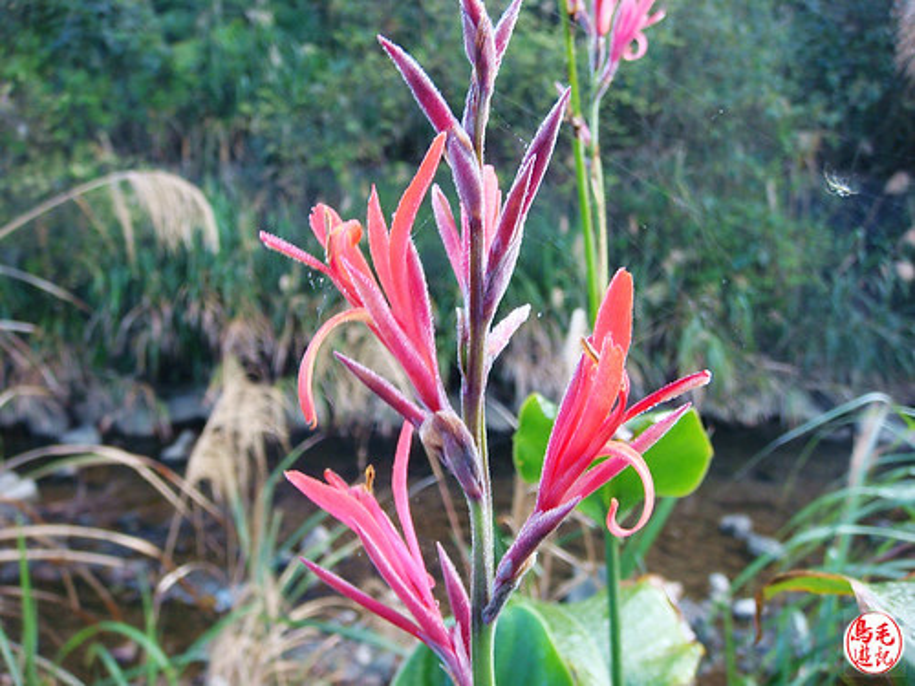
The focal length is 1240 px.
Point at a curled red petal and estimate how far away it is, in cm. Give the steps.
Location: (312, 357)
Edge pixels: (302, 412), (346, 310)
Size in pixels = sqrt((346 - 302)**2 + (412 - 310)**2) = 111 px
Actual size ~ 2.6 cm
Depth = focal length * actual size / size in pixels = 1240 * 2.6 / 111 = 29.0 cm
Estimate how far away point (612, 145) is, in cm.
49.1
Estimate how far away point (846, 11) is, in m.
0.409
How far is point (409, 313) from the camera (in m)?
0.291
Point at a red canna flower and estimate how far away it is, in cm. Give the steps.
Location: (593, 434)
Edge pixels: (491, 617), (630, 277)
Size in pixels = sqrt((630 - 491)**2 + (617 - 277)**2) = 367 px
Actual size ~ 8.4 cm
Depth = focal length * actual size / size in pixels = 1240 * 8.4 / 367 = 28.4 cm
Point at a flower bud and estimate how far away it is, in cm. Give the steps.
Location: (454, 449)
Edge pixels: (432, 414), (482, 496)
Size in pixels = sqrt((482 - 432)**2 + (496 - 414)**2) = 96 px
Actual size ~ 2.2 cm
Depth = focal length * actual size / size in pixels = 1240 * 2.2 / 96 = 28.4 cm
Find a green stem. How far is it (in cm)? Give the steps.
Location: (599, 196)
Edge pixels: (593, 97), (602, 288)
Size in pixels = sqrt((602 - 593)**2 + (288 - 97)**2) = 191 px
Actual size ~ 6.8 cm
Depth = focal length * actual size / size in pixels = 1240 * 6.8 / 191 = 44.1 cm
